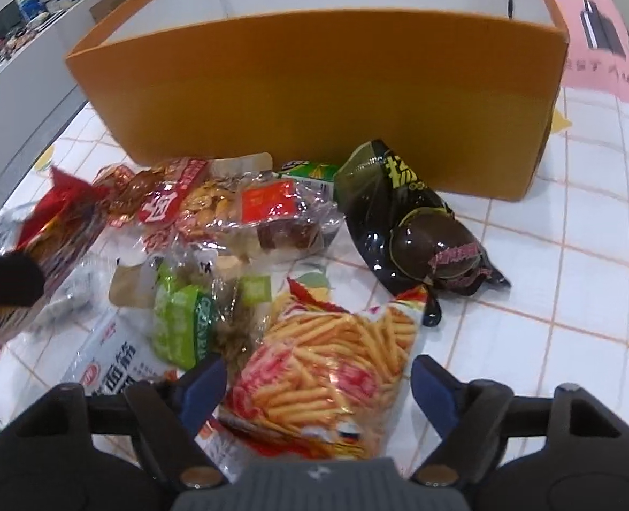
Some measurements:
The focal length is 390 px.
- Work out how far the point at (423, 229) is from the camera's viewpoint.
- About 18.6 cm
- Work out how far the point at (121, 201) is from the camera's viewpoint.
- About 25.6 cm
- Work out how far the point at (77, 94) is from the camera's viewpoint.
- About 132.7 cm
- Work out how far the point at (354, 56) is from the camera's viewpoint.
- About 17.0 cm
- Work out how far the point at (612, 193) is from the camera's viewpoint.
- About 20.9 cm
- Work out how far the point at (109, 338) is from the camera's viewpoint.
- About 21.5 cm
